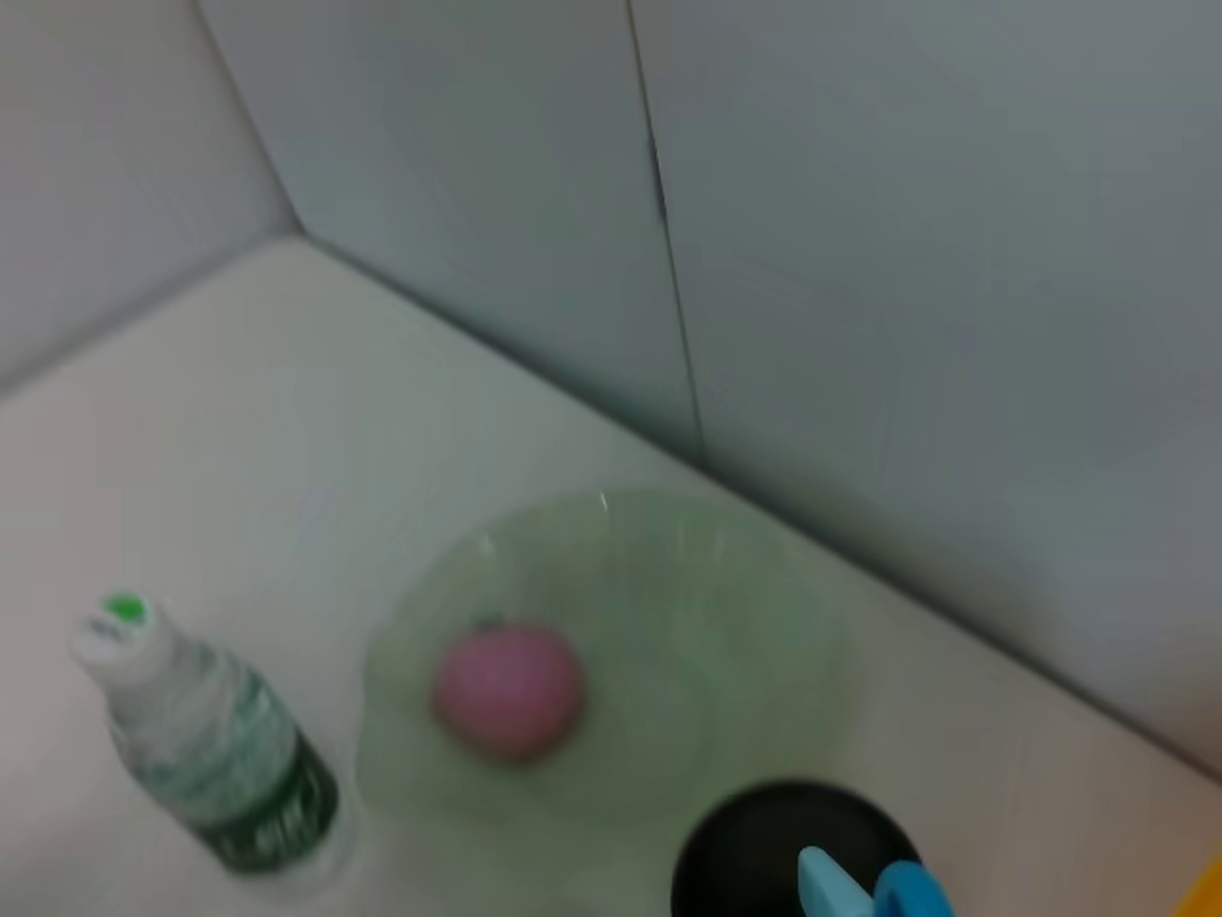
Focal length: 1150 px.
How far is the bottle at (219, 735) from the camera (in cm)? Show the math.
Actual size ≈ 5.8 cm
Endpoints: (155, 800), (268, 687)
Apparent size = √((268 − 155)² + (800 − 687)²) = 160 px
Depth = focal length × actual size ÷ apparent size = 1150 × 5.8 ÷ 160 = 41.7 cm
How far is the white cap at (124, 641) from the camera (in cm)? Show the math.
Actual size ≈ 3.1 cm
Endpoints: (96, 610), (156, 677)
Apparent size = √((156 − 96)² + (677 − 610)²) = 90 px
Depth = focal length × actual size ÷ apparent size = 1150 × 3.1 ÷ 90 = 39.6 cm
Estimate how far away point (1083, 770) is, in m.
0.49
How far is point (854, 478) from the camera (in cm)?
55.8
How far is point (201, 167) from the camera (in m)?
0.82
